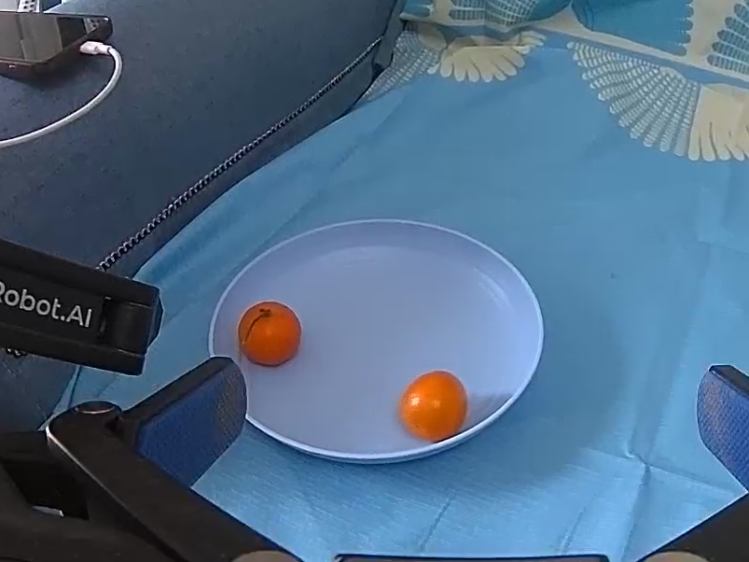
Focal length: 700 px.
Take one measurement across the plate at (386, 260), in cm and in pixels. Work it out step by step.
Actual span ~ 19.0 cm
Edges: (208, 341), (543, 341)
Span in the image = 543 - 208 = 335 px
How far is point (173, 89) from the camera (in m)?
0.447
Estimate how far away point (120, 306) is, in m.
0.139
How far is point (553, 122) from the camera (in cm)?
60.5
